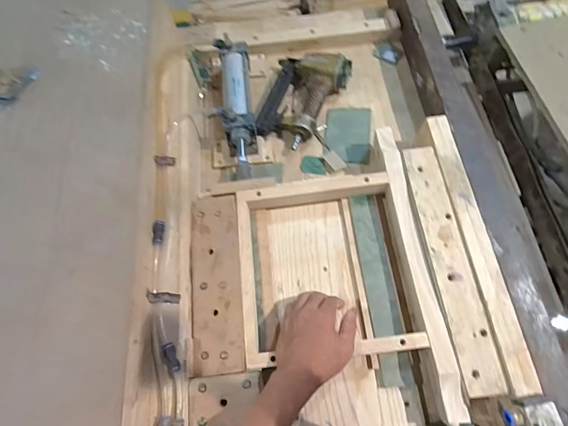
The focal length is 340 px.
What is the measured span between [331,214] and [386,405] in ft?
1.065

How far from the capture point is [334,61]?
719mm

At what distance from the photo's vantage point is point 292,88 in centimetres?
77.4

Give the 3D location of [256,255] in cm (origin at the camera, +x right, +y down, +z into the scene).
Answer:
(-4.9, 7.7, 60.8)

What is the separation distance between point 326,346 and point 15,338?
41.5 centimetres

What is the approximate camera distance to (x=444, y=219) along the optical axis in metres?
0.566

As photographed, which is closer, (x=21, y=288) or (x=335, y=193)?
(x=21, y=288)

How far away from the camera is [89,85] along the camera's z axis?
23.49 inches

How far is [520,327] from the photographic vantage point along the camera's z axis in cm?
49.4

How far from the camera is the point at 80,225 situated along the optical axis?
0.489m

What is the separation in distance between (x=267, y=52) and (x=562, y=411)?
0.839 metres

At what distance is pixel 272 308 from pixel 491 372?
33.4 centimetres

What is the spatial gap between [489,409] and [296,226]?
42.0cm

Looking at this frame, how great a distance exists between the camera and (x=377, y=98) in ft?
2.505

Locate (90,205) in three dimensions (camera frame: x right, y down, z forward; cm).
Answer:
(-28.1, -1.0, 49.6)

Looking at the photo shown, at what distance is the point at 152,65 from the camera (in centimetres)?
65.1

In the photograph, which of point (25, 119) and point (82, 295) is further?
point (25, 119)

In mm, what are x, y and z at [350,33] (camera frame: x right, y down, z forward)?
(154, -417, 794)

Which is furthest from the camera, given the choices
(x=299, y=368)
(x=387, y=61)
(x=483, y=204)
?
(x=387, y=61)

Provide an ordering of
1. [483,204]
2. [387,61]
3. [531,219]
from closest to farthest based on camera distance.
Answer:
[483,204] < [531,219] < [387,61]

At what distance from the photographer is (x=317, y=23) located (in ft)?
2.690

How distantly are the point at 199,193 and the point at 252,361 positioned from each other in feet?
1.076

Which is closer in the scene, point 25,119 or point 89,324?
point 89,324
